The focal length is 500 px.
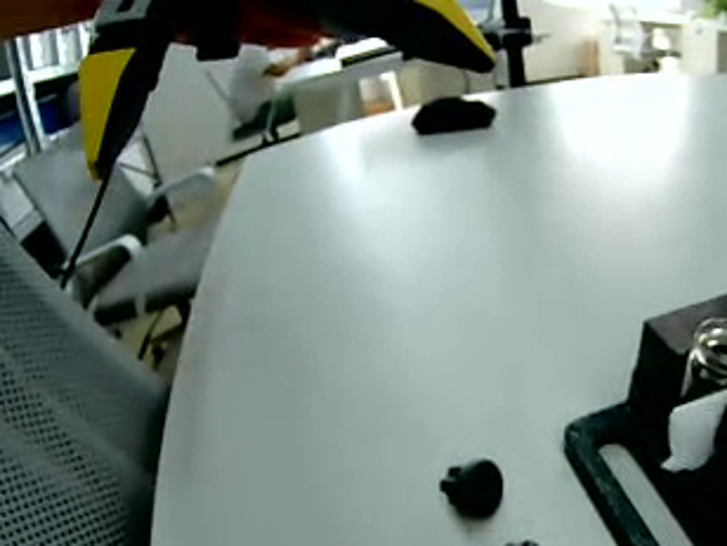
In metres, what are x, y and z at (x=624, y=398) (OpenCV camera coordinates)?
(0.095, 0.046, 0.163)

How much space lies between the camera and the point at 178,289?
1.334 m

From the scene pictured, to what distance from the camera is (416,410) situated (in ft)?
0.620

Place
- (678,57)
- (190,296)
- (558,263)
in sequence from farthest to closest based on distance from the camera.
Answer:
(678,57), (190,296), (558,263)

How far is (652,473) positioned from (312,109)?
8.646ft

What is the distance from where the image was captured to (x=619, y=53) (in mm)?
3791

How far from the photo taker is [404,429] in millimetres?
182

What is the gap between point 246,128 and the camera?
11.404 ft

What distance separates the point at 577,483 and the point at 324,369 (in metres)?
0.125

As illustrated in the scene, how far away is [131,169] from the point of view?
3.020 m

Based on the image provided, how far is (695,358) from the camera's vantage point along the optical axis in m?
0.110

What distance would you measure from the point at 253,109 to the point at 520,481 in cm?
355.0

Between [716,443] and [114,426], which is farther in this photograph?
[114,426]

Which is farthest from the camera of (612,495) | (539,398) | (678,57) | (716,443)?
(678,57)

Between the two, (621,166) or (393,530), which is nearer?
(393,530)

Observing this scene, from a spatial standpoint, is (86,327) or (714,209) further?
(714,209)

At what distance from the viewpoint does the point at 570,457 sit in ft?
0.479

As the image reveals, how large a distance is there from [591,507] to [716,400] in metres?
0.056

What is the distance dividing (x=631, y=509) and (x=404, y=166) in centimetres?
38.6

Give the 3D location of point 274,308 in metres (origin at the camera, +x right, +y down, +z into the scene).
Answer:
(-0.052, 0.019, 0.291)

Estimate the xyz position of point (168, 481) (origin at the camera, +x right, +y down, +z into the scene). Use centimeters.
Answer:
(-8.9, 8.3, 19.2)

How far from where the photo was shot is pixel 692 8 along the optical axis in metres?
3.989
